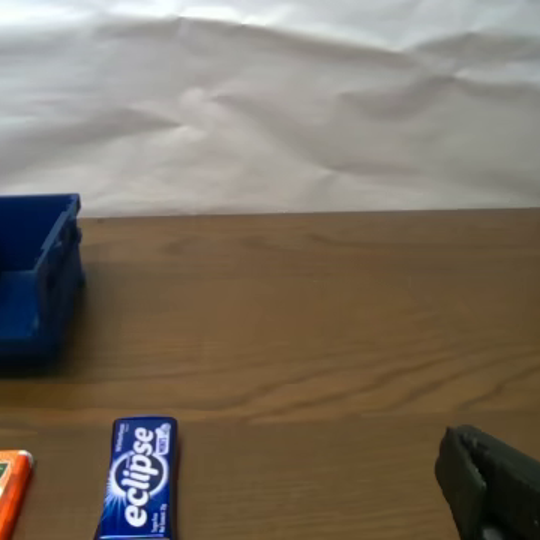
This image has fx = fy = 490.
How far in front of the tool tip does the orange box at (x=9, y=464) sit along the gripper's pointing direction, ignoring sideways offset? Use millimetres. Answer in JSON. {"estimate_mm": 117}
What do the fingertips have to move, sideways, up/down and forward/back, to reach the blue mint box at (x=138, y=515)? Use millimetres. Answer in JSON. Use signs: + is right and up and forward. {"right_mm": -40, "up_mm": -146, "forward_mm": 83}
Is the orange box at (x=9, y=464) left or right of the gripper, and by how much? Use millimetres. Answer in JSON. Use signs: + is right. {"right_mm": -118}
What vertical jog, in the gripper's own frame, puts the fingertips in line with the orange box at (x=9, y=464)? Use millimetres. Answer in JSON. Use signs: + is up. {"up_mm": -151}
